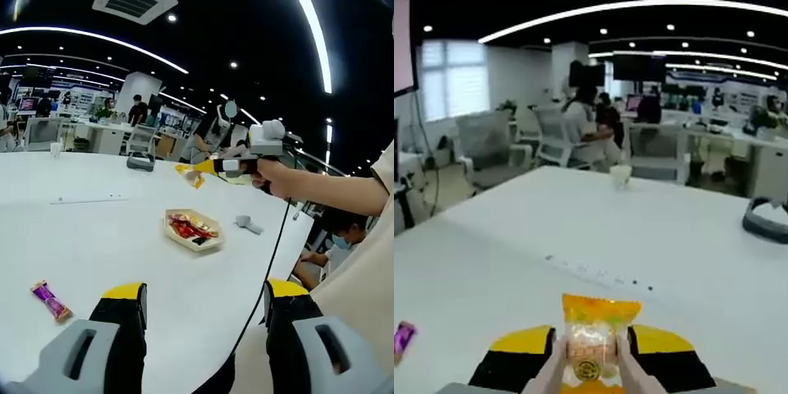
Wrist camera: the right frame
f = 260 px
- the depth at the cup at column 621, row 175?
- Depth: 891mm.
- How distant is the orange packaged pastry at column 588, row 347 from the purple wrapped candy at column 400, row 340?
- Estimated: 394mm.
- How much further from the camera does the white table at column 746, row 296 appear to be than the orange packaged pastry at column 588, row 347?
- Something like 288mm.
